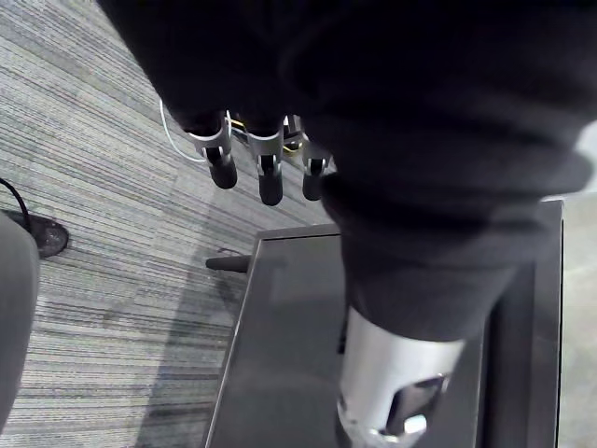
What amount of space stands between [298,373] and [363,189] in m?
0.33

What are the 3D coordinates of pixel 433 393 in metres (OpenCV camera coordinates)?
(0.039, 0.049, 0.087)

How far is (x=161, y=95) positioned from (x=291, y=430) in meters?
0.36

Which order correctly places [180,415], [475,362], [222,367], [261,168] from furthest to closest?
1. [180,415]
2. [222,367]
3. [475,362]
4. [261,168]

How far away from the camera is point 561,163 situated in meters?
0.05

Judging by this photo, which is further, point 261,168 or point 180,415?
point 180,415

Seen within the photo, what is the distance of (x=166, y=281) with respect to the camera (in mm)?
604

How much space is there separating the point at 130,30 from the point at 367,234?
0.07 metres

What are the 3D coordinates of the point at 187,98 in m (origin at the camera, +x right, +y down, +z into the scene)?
(-0.037, -0.043, 0.089)

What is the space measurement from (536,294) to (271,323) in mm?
306

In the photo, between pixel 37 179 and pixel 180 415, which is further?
pixel 180 415

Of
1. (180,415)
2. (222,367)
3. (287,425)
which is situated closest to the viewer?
(287,425)

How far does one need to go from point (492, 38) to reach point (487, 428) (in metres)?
0.25

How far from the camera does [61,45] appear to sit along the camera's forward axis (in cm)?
50.4

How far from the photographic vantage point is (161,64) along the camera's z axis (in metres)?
0.08

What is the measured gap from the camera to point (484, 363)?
0.689 feet

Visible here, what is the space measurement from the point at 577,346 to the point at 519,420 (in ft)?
0.20

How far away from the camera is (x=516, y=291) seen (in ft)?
0.68

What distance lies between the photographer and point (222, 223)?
68.9cm

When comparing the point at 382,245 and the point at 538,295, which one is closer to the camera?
the point at 382,245

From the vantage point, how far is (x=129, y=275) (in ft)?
1.83

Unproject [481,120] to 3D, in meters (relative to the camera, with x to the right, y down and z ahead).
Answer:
(0.028, -0.018, 0.045)

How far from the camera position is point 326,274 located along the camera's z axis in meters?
0.35
